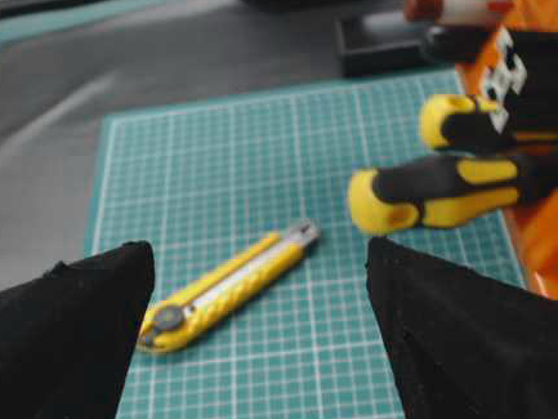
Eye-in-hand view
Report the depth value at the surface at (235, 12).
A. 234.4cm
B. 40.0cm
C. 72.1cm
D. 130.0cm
C. 72.1cm
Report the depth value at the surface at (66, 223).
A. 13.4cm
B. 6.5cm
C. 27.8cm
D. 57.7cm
D. 57.7cm
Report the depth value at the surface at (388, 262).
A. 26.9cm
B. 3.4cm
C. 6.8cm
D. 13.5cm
D. 13.5cm
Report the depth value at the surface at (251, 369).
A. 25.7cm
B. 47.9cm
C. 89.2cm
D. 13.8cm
B. 47.9cm
